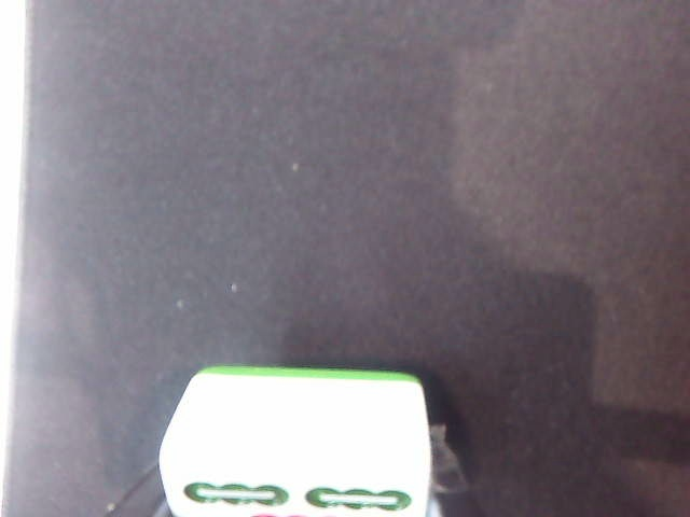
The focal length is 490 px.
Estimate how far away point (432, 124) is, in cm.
10.4
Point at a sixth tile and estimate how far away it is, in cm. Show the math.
Pixel: (297, 436)
Edge pixels: (163, 441), (429, 441)
Apparent span = 429 - 163 = 266 px
Actual span ≈ 4.4 cm
Depth = focal length · actual span / apparent span = 490 · 4.4 / 266 = 8.1 cm
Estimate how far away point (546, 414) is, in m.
0.11
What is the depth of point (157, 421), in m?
0.12
